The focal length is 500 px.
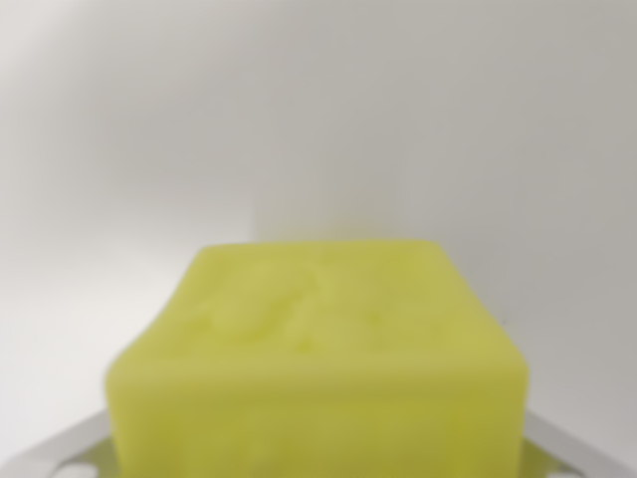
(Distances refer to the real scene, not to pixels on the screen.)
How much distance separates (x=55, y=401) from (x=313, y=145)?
102 millimetres

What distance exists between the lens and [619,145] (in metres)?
0.123

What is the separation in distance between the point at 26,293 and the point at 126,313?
2.6 cm

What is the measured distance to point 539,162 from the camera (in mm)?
125

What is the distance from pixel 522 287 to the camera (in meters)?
0.135

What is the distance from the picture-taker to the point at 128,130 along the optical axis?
0.121 m

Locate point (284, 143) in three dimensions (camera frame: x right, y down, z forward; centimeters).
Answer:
(-1.0, -2.4, 12.3)

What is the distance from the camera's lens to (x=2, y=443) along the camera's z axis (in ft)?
0.483

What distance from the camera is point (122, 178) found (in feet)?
0.409

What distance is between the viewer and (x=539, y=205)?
0.128 metres

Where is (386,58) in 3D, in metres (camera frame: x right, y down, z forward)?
(0.014, -0.042, 0.117)

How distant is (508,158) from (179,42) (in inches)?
3.24

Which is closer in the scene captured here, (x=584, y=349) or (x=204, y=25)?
(x=204, y=25)

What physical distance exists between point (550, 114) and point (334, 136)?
0.170 feet

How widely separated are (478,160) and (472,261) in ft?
0.087

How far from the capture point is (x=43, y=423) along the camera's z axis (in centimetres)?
14.5

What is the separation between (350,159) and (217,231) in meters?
0.038

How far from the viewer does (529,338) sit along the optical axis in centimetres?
13.9

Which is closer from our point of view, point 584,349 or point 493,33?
point 493,33

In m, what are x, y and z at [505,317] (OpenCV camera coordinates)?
(0.048, 0.021, 0.137)
